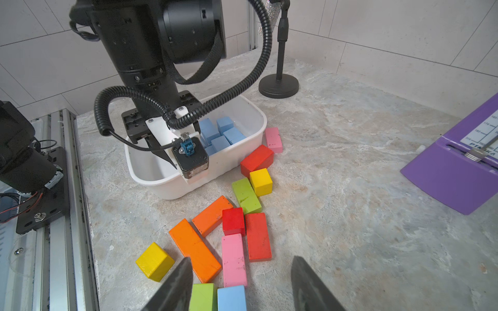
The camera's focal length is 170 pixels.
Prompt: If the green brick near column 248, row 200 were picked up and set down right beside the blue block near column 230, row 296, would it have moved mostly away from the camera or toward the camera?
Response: toward the camera

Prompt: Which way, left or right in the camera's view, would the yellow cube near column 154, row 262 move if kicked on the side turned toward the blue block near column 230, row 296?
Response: left

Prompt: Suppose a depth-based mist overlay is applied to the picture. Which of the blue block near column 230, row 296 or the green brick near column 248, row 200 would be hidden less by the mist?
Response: the blue block

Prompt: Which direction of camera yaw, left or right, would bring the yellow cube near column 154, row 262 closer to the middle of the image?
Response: left

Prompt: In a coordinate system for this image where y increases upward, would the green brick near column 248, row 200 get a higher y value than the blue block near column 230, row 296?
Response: yes

